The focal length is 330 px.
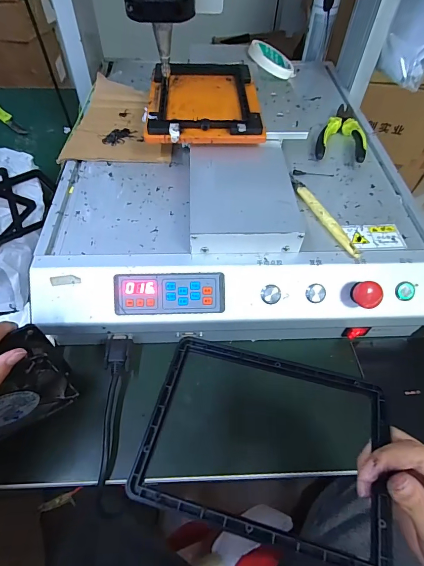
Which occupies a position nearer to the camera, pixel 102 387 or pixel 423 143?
pixel 102 387

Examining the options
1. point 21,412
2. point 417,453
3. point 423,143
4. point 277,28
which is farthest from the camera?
point 277,28

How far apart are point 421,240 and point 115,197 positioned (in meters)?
0.37

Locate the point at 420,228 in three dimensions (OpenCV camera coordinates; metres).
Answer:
(0.251, -0.065, 0.401)

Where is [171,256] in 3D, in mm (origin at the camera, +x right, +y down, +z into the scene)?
(-44, -29, 363)

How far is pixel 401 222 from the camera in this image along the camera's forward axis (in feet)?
1.32

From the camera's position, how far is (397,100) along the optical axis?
1262 millimetres

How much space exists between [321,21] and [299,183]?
1.476ft

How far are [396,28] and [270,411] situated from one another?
0.63 metres

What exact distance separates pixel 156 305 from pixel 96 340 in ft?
0.41

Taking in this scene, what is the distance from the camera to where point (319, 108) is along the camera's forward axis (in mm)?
564

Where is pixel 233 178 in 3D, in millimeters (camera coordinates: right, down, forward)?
(25, -124, 397)

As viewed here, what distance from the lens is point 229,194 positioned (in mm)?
379

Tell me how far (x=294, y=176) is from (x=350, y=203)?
0.268 ft

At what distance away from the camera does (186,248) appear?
0.37 m

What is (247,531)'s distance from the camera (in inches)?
7.96

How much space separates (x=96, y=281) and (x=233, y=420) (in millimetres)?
224

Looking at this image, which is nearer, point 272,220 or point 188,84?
point 272,220

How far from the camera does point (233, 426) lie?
0.39 metres

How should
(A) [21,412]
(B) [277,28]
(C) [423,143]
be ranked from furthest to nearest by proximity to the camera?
(B) [277,28]
(C) [423,143]
(A) [21,412]

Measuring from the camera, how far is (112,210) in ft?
1.32

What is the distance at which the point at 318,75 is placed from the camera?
0.64 meters

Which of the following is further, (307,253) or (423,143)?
(423,143)
